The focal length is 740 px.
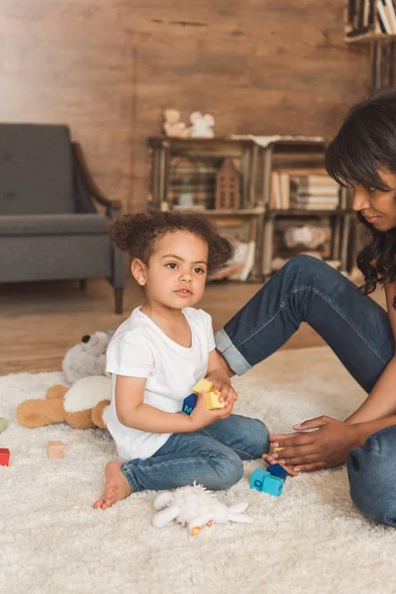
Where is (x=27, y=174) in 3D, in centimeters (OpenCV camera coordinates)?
(-91, -66, 395)

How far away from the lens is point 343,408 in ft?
6.94

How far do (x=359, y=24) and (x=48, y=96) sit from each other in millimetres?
1999

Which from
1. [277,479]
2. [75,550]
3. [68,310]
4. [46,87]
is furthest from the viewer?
[46,87]

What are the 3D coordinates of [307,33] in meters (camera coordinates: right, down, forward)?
(0.70, -1.68, 4.69)

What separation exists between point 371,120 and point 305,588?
86 cm

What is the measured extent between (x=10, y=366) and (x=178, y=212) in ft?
3.89

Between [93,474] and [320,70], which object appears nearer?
[93,474]

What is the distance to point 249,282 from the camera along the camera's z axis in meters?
4.48

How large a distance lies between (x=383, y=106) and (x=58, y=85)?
3.09 m

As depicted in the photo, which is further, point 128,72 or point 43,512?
point 128,72

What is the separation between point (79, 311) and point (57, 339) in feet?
1.88

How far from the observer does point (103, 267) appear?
3.49 m

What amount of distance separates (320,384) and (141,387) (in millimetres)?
1002

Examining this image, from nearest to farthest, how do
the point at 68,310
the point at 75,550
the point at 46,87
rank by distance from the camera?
1. the point at 75,550
2. the point at 68,310
3. the point at 46,87

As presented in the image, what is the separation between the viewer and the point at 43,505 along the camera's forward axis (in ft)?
4.78

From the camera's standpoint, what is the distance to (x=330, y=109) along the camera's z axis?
4849 millimetres

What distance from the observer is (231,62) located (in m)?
4.55

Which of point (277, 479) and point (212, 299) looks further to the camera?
point (212, 299)

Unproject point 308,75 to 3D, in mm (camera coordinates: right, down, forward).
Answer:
(716, -1435, 4759)

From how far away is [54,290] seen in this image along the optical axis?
408 centimetres

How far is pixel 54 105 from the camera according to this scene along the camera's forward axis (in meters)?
4.19

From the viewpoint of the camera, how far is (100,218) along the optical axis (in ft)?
11.4
